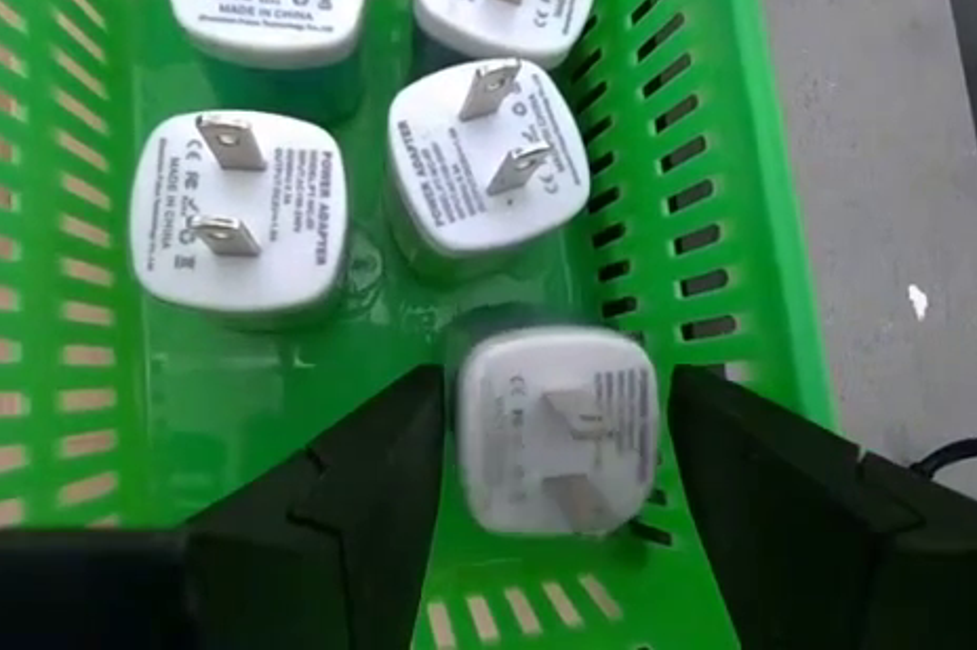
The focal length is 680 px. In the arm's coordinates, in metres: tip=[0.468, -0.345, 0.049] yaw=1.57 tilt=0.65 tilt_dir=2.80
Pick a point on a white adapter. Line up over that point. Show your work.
White adapter: pixel (556, 425)
Going straight down, the gripper lands at: (557, 389)
Gap right in the image ≈ -0.005 m
Gap up in the image ≈ -0.007 m
Image right, in the arm's axes = (cos(yaw), sin(yaw)) = (cos(1.57), sin(1.57)) = (0.001, 1.000)
Image up, in the arm's axes = (-sin(yaw), cos(yaw)) = (-1.000, 0.001)
Move = gap right × image right + gap up × image up = -0.005 × (0.001, 1.000) + (-0.007) × (-1.000, 0.001) = (0.007, -0.005) m
New position = tip + move = (0.468, -0.345) + (0.007, -0.005) = (0.475, -0.350) m
Length of the move = √(0.007² + (-0.005)²) = 0.009 m
Lined up before moving (within 0.02 m)? 0.009 < 0.02, so yes
